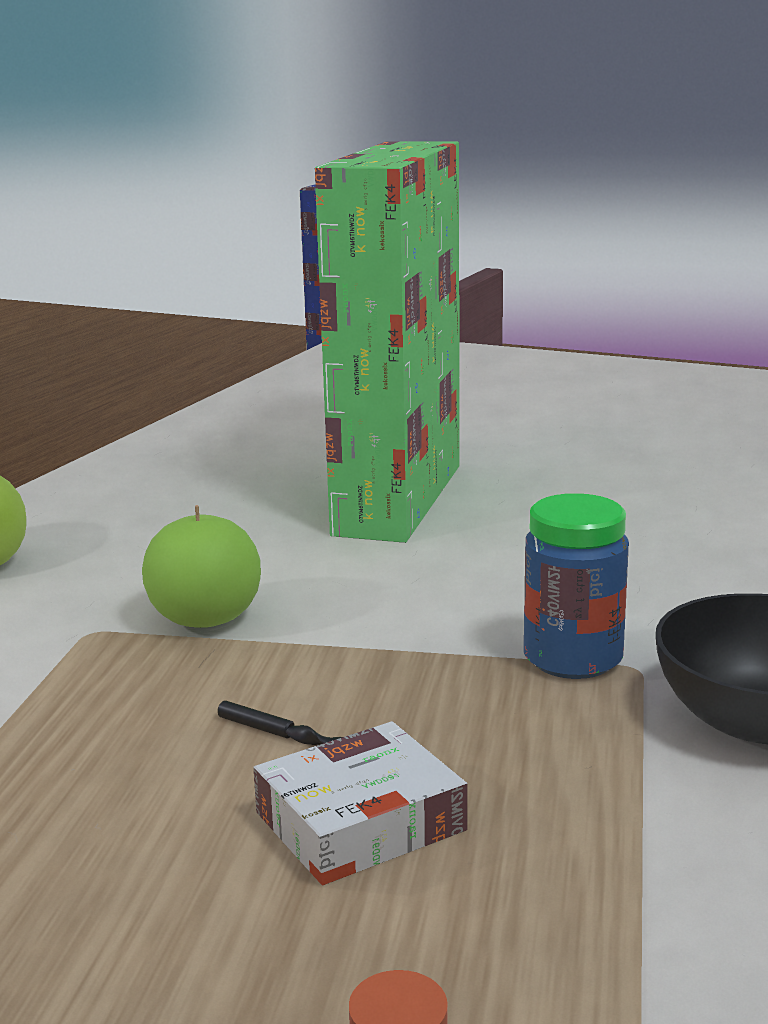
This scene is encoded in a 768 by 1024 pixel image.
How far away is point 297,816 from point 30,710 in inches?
8.90

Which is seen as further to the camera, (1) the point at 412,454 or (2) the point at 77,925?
(1) the point at 412,454

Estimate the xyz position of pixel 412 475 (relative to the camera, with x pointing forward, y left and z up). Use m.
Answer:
(0.992, -0.022, 0.028)

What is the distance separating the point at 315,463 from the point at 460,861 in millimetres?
597

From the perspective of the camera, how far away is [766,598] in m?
0.77

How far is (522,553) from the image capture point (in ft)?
3.17

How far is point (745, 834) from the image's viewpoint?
635 millimetres

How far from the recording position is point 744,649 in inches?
30.51

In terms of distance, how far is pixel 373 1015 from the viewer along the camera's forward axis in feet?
1.29

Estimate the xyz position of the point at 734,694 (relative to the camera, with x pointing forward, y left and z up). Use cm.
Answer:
(67.2, -18.0, -9.4)

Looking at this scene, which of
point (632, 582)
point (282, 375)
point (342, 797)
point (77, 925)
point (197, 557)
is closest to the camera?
point (77, 925)

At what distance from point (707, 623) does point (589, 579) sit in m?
0.08

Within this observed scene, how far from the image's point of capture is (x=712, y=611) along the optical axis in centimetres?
77.4

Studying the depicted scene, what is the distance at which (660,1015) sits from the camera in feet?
1.72

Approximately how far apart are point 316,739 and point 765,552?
0.41 metres

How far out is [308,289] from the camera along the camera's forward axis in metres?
2.39

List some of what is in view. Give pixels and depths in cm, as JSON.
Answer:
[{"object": "jar", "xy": [575, 585], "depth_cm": 75.5}]

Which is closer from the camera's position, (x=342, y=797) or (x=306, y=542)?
(x=342, y=797)
